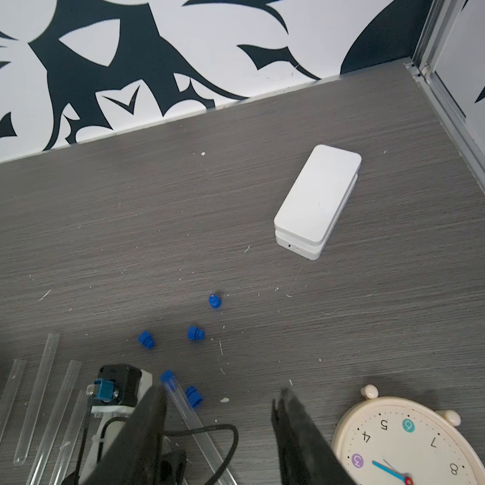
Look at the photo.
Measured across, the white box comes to 2.8 inches.
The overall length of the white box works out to 5.9 inches.
